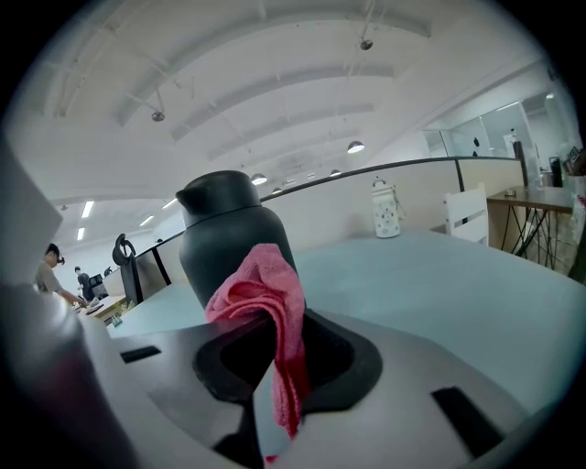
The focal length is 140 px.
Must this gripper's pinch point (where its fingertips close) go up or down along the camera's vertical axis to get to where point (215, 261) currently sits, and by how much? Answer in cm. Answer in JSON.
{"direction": "up", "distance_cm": 3.3}

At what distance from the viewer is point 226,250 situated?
112 millimetres

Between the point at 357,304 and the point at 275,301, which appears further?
the point at 357,304

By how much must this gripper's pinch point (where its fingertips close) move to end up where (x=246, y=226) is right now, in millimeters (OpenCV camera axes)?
(-34, -64, 14)

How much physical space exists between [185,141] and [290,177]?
168.00 inches

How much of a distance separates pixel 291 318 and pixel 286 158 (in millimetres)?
5674

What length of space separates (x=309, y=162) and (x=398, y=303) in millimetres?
6200

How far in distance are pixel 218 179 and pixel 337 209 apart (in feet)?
1.52

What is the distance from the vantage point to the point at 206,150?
319.3 centimetres

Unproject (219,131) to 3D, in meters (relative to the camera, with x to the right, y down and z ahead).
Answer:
(-1.873, -2.766, 2.747)

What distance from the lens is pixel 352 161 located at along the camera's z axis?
5.57 m

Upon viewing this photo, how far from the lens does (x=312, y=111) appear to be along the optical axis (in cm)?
294.6

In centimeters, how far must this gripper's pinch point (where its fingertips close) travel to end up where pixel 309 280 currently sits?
21.0

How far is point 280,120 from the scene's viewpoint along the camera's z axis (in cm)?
308.1

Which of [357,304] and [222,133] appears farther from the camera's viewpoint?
[222,133]

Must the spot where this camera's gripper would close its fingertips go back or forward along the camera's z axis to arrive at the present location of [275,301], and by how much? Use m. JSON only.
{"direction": "back", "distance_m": 0.021}

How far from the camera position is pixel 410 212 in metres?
0.48

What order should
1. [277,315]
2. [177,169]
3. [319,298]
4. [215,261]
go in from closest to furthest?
[277,315] < [215,261] < [319,298] < [177,169]

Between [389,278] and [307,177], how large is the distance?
6.25 meters

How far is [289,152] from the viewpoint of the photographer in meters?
4.58

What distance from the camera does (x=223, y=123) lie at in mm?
2548

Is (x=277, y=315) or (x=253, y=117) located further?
(x=253, y=117)

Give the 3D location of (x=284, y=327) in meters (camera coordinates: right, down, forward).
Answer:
(-0.005, 0.059, 0.083)

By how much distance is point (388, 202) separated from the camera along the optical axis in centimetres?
36.3

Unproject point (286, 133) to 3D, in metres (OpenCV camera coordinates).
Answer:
(-0.193, -3.279, 3.635)

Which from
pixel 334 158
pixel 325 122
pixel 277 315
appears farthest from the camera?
pixel 334 158

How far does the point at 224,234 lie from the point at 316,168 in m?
6.50
